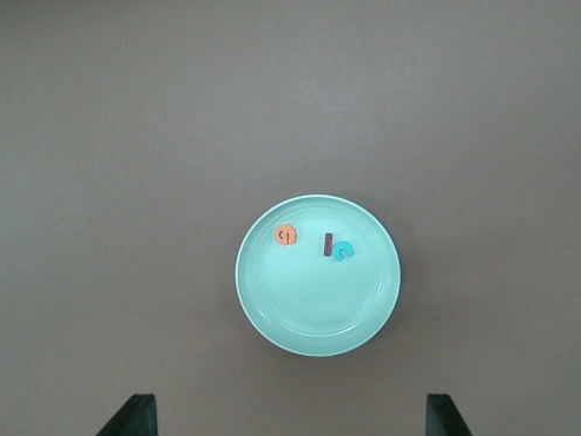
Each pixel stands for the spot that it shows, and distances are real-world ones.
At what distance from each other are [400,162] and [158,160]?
0.294 m

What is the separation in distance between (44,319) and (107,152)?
23.6 cm

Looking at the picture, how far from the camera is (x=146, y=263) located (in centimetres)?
58.8

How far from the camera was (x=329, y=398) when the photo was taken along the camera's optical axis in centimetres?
58.1

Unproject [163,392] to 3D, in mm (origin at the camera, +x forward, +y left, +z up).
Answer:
(603, 167, -230)

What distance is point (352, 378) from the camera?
0.575m

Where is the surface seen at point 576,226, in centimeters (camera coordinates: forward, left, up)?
(52.8, -34.7, -1.0)

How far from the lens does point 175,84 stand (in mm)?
562

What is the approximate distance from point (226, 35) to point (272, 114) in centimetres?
10.6

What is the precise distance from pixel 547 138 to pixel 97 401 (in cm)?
66.1

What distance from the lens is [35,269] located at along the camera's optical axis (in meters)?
0.604

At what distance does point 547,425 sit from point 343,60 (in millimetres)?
526

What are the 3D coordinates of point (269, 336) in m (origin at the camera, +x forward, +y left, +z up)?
(0.556, 0.025, -0.145)

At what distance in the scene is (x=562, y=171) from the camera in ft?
1.718

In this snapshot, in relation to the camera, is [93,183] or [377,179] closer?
[377,179]

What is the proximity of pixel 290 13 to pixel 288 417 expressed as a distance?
1.648ft

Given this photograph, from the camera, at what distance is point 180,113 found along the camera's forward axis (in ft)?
1.853

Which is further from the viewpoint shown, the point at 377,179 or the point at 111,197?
the point at 111,197

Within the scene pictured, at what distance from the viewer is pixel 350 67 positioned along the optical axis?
538mm

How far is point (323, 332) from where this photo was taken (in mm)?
562
